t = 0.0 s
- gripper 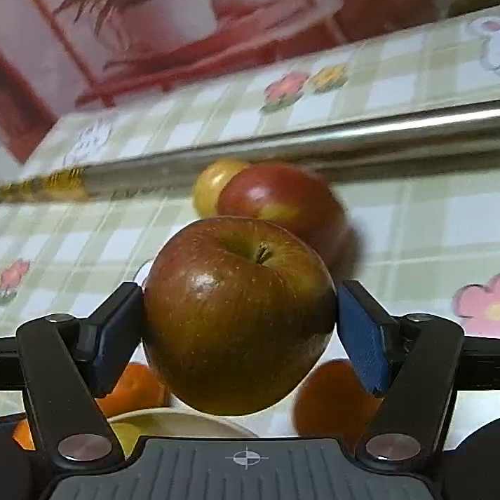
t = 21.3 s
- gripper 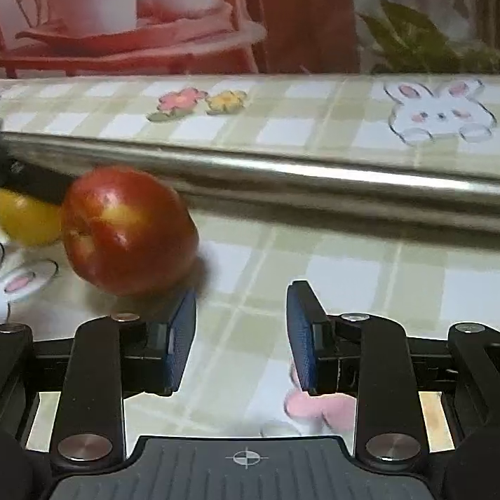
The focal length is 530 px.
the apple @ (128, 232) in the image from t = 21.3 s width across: 0.065 m.
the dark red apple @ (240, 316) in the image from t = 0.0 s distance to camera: 0.117 m.
